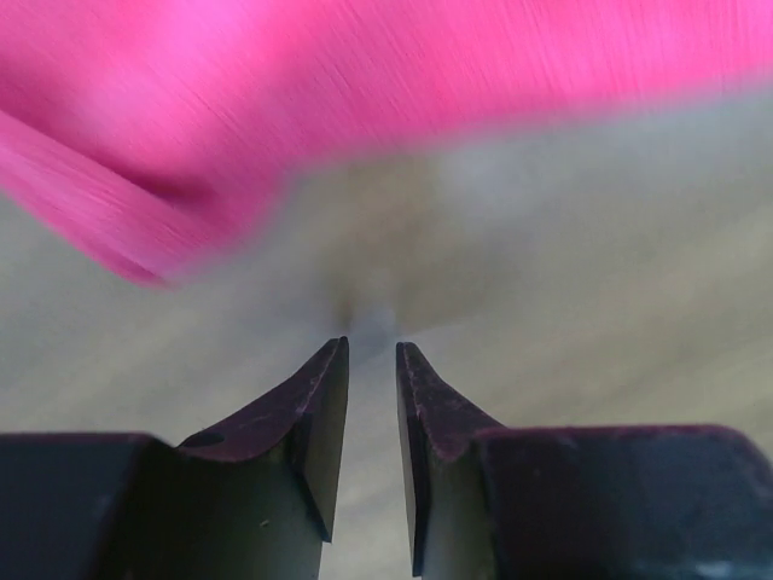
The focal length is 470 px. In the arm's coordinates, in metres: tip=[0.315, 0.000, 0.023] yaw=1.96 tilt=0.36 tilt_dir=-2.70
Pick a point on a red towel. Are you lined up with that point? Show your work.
Red towel: pixel (160, 120)
Where the gripper would land: (372, 330)
Offset right in the picture ≈ -0.051 m
Offset up in the picture ≈ 0.068 m
Picture right, in the arm's axes = (cos(yaw), sin(yaw)) = (cos(1.96), sin(1.96)) = (-0.379, 0.925)
Picture up, in the arm's axes = (-sin(yaw), cos(yaw)) = (-0.925, -0.379)
Move = offset right × picture right + offset up × picture up = -0.051 × (-0.379, 0.925) + 0.068 × (-0.925, -0.379) = (-0.044, -0.073) m
New position = tip + move = (0.315, 0.000) + (-0.044, -0.073) = (0.271, -0.073) m
Distance to move = √((-0.044)² + (-0.073)²) = 0.085 m
Lined up (within 0.02 m)? 0.085 ≥ 0.02, so no
